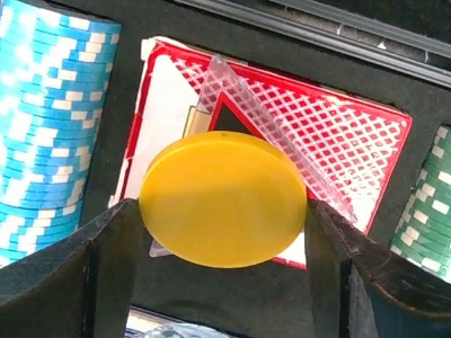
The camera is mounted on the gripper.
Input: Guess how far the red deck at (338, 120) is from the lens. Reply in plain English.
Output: 0.160 m or so.
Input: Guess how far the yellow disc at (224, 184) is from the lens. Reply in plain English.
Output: 0.144 m or so.
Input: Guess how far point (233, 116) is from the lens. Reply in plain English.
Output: 0.153 m or so.
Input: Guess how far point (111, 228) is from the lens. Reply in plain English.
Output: 0.117 m or so.
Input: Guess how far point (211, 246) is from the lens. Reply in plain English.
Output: 0.154 m or so.
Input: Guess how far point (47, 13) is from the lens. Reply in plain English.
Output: 0.148 m or so.
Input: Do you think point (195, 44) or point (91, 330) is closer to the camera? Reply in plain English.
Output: point (91, 330)
